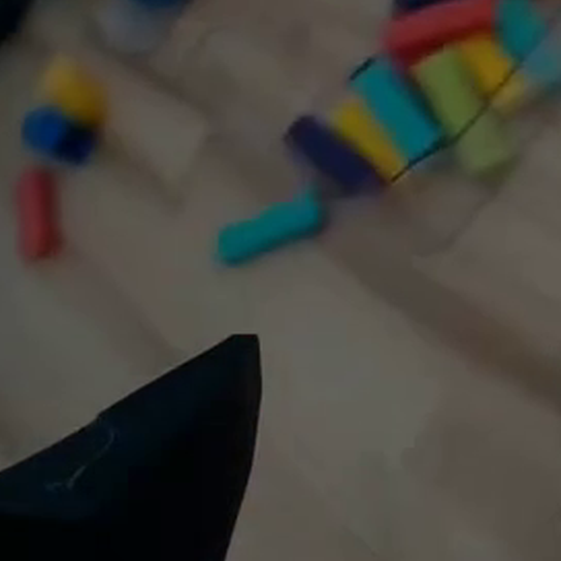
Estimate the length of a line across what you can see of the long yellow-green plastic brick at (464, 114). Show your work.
Real span ≈ 7.7 cm
Endpoints: (432, 56), (495, 168)
Span in the image = √((495 - 432)² + (168 - 56)²) = 129 px
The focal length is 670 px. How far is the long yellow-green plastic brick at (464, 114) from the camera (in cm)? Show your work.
Distance = focal length × real span / span in the image = 670 × 7.7 / 129 = 40.0 cm
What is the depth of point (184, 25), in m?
0.560
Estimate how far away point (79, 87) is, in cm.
54.6
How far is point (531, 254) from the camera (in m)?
0.379
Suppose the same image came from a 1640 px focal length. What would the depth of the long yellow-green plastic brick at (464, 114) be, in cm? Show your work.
Distance = focal length × real span / span in the image = 1640 × 7.7 / 129 = 97.9 cm
